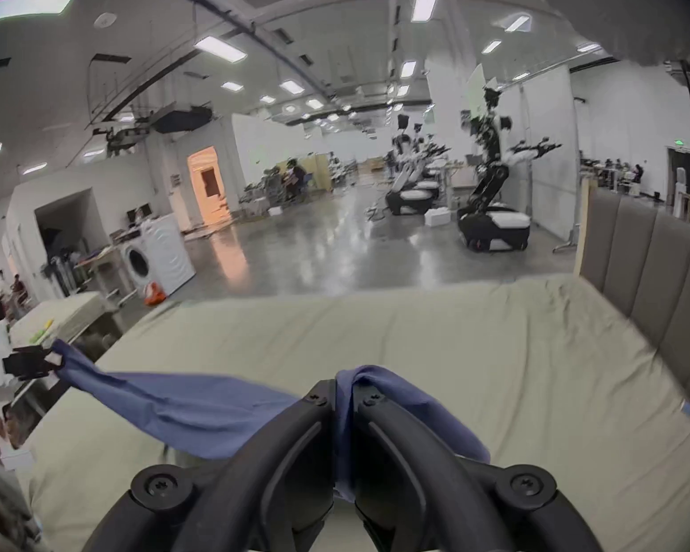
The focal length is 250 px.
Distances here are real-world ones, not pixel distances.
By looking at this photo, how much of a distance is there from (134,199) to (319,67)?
6.937 meters

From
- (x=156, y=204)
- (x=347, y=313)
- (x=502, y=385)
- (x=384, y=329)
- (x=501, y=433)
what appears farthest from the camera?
(x=156, y=204)

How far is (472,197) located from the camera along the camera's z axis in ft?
7.074

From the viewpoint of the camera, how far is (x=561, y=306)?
1.940 ft

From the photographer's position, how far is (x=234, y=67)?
5395 mm

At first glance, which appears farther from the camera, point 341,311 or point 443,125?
point 443,125

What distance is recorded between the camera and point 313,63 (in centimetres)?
623.0

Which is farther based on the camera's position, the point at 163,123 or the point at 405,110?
the point at 405,110

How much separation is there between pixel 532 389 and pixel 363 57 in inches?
345.23

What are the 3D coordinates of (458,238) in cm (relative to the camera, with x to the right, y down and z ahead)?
(122.8, -40.9, 255.5)

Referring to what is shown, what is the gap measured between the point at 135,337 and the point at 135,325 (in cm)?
15.5

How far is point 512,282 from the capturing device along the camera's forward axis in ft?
2.560

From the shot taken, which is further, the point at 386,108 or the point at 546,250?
the point at 386,108

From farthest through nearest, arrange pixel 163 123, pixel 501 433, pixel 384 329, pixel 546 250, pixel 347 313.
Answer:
pixel 163 123, pixel 546 250, pixel 347 313, pixel 384 329, pixel 501 433

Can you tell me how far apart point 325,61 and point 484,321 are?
350.41 inches

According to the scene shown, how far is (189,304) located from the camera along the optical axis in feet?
3.395

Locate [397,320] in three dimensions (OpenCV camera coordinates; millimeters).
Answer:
(154, 128, 718)

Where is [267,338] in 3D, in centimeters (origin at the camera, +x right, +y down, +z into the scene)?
(-23.6, 18.9, 73.1)

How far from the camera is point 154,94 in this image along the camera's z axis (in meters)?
4.718

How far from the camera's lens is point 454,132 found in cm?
470.8

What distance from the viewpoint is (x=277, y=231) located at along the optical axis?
4281 mm

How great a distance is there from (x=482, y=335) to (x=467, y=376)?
0.153 metres

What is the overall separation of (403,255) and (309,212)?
134.83 inches
